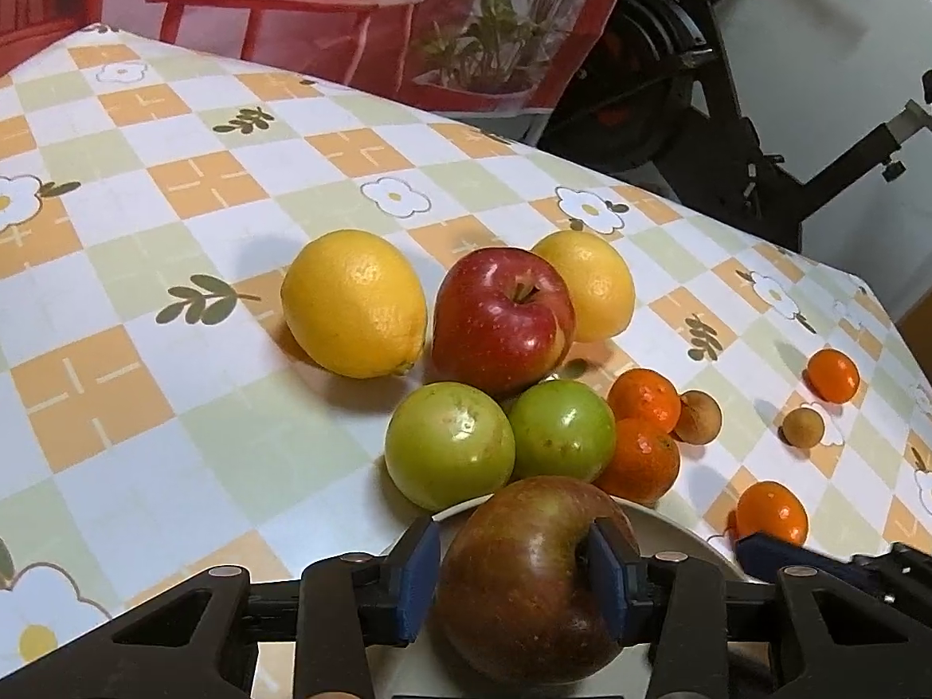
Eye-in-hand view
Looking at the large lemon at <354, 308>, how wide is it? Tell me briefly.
About 5.5 cm across.

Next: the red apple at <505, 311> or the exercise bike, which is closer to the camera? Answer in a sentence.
The red apple is nearer the lens.

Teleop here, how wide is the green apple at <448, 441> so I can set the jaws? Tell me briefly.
Approximately 4.6 cm.

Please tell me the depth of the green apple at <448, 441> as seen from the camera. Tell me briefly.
20.1 cm.

